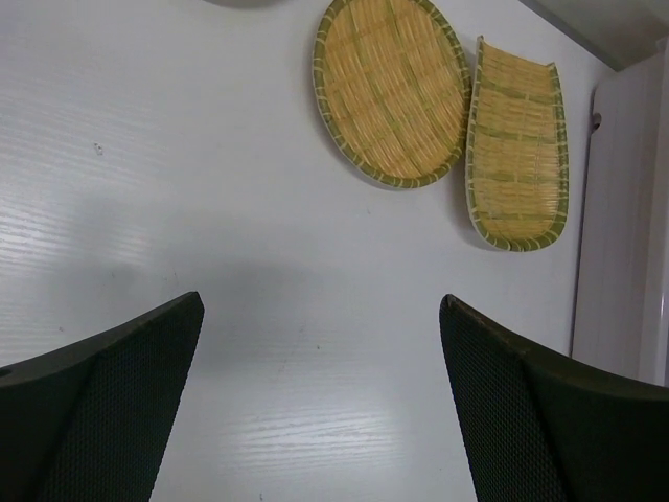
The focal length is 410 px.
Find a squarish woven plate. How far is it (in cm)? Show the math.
Location: (516, 135)
Edge pixels: (517, 56), (517, 250)
Size in pixels = 250 − 56 = 194 px
Real size ≈ 20.6 cm
Distance = focal length × real size / size in pixels = 410 × 20.6 / 194 = 43.5 cm
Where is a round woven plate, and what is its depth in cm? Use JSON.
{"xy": [391, 72], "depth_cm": 36.5}
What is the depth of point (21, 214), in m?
0.239
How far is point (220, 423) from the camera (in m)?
0.306
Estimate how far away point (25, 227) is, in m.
0.241
